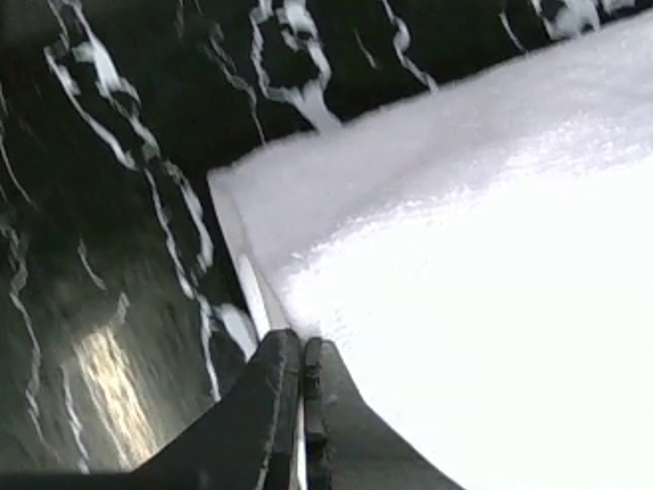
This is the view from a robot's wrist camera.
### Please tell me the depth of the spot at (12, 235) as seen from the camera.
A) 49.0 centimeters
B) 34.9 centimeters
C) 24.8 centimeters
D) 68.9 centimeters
C)

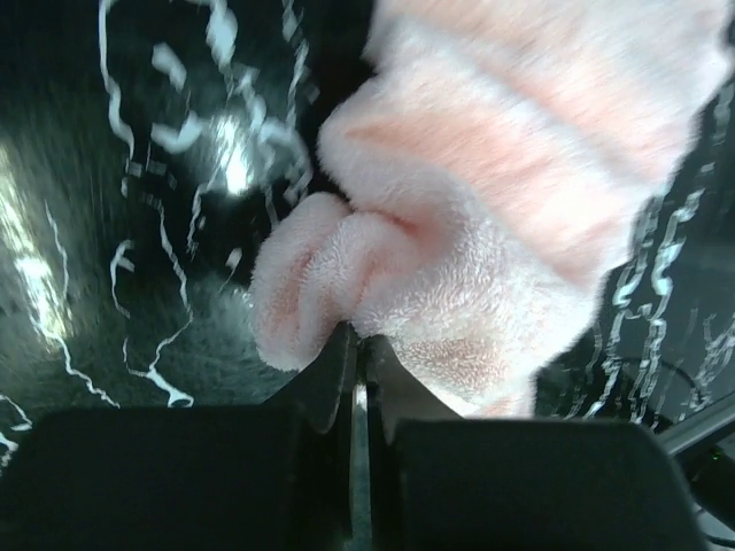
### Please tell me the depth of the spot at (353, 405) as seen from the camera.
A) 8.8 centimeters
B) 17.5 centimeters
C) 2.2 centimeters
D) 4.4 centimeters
A)

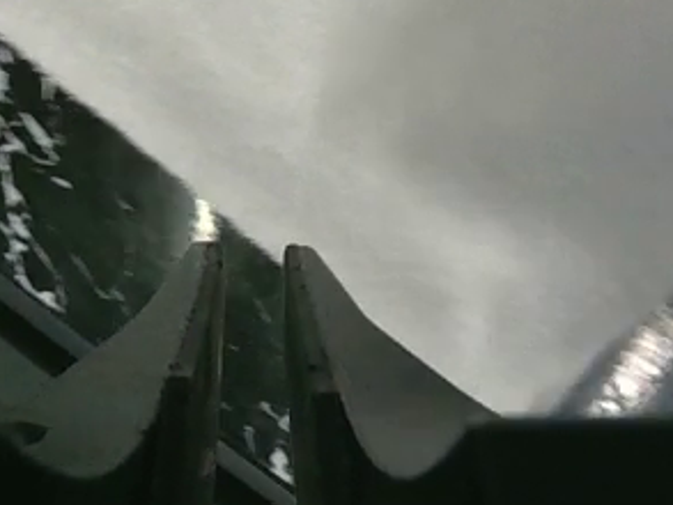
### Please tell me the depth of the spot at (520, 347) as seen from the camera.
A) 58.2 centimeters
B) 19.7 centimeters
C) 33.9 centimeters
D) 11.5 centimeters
B)

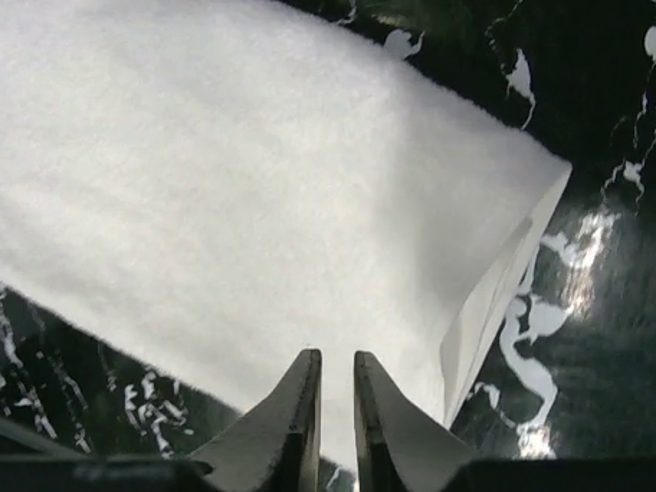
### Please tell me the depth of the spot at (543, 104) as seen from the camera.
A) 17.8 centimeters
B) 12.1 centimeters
A)

